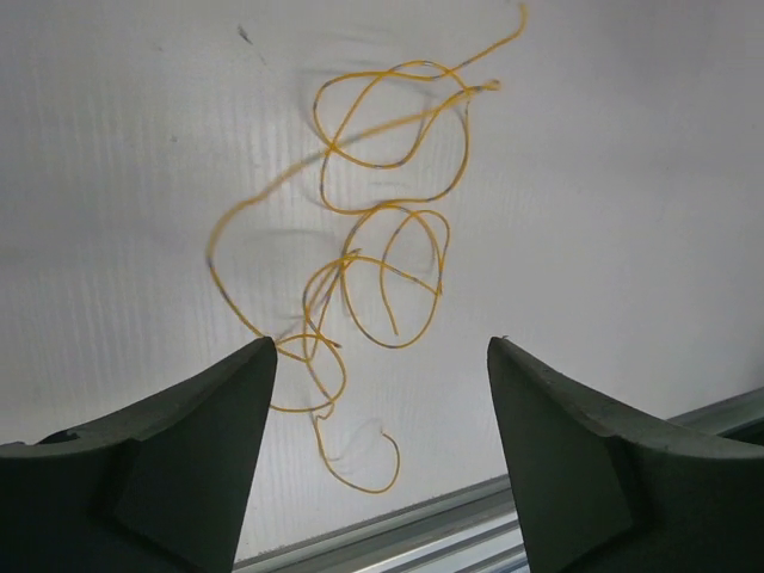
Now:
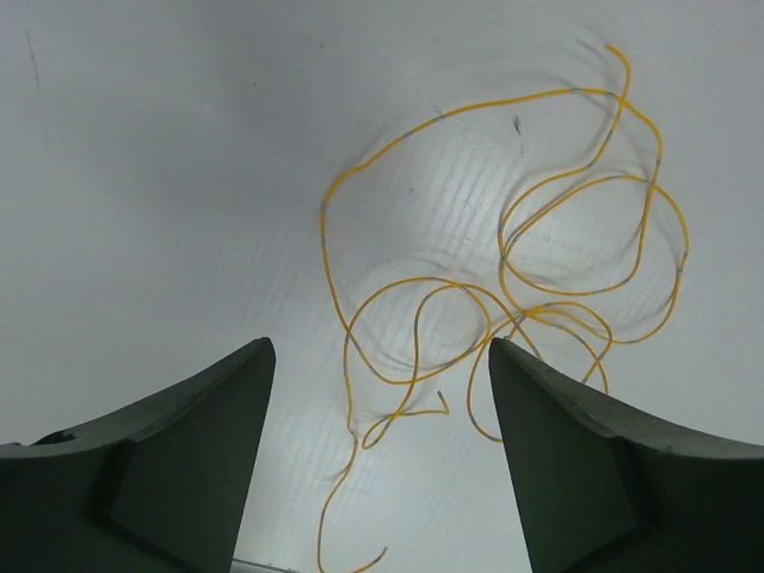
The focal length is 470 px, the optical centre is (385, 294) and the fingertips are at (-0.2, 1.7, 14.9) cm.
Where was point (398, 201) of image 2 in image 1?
[168, 154]
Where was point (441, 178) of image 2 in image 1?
[197, 114]
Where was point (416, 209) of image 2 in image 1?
[191, 155]
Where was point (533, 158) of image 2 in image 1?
[275, 62]
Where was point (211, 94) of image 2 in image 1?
out of view
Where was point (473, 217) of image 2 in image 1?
[250, 142]
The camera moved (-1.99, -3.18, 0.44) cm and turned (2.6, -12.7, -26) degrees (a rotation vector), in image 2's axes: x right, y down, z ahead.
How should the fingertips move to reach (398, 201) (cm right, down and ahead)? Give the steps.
In image 1: (168, 154)
Lens distortion: small
Without the rotation = (168, 154) rotated by (-2.6, 12.7, 26) degrees = (354, 131)
Parallax in y = 131 - 201 = -70 px
Pixels from centre = 131 - 294 = -163 px
Depth = (focal length × move down - pixels from centre × move ahead) / parallax = (470 × (-3.18) - (-163) × 0.44) / (-70) = (-1494.6 - (-71.72)) / (-70) = -1422.88 / (-70) = 20.3 cm
Right of the camera = (x - centre x) × depth / focal length = (398 - 385) × 20.3 / 470 = 0.6 cm
Down from the camera = (y - centre y) × depth / focal length = (201 - 294) × 20.3 / 470 = -4.0 cm
Offset = (right, down, depth) - fingertips = (0.6, -4.0, 20.3) - (-0.2, 1.7, 14.9) = (0.8, -5.7, 5.4) cm
Between the fingers? no
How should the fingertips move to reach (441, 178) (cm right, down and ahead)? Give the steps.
In image 1: (197, 114)
Lens distortion: small
Without the rotation = (197, 114) rotated by (-2.6, 12.7, 26) degrees = (394, 107)
Parallax in y = 107 - 178 = -71 px
Pixels from centre = 107 - 294 = -187 px
Depth = (focal length × move down - pixels from centre × move ahead) / parallax = (470 × (-3.18) - (-187) × 0.44) / (-71) = (-1494.6 - (-82.28)) / (-71) = -1412.32 / (-71) = 19.9 cm
Right of the camera = (x - centre x) × depth / focal length = (441 - 385) × 19.9 / 470 = 2.4 cm
Down from the camera = (y - centre y) × depth / focal length = (178 - 294) × 19.9 / 470 = -4.9 cm
Offset = (right, down, depth) - fingertips = (2.4, -4.9, 19.9) - (-0.2, 1.7, 14.9) = (2.6, -6.6, 5.0) cm
Between the fingers? no
